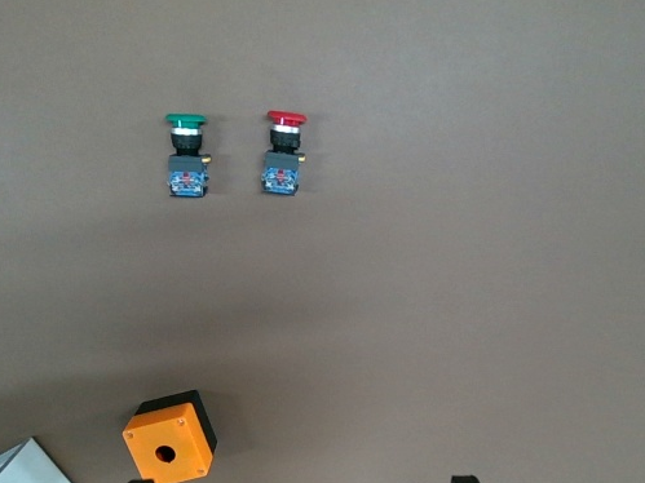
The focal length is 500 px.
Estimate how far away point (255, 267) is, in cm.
55.0
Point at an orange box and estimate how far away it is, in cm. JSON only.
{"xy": [169, 437], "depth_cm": 53.9}
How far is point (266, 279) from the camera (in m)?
0.554
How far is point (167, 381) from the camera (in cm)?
58.9
